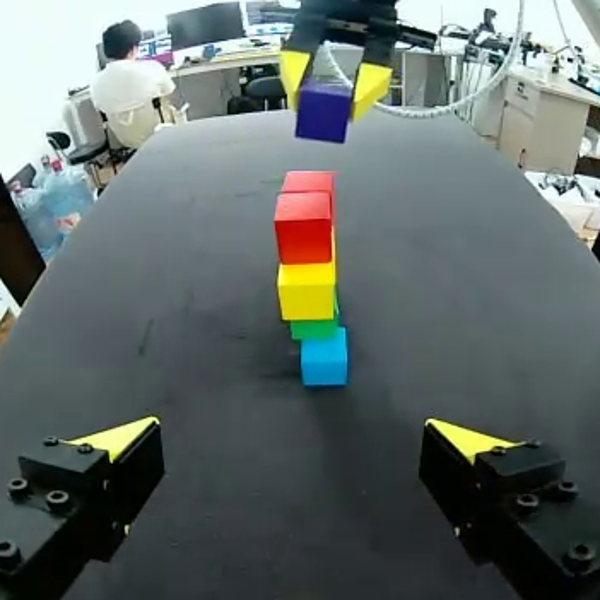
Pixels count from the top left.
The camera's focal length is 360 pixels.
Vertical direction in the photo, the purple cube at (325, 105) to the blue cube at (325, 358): down.
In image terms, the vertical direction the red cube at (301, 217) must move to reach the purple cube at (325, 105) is up.
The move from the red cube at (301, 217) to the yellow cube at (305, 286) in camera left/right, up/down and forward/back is 0.2 centimeters to the right, 3.6 centimeters down and 0.7 centimeters forward.
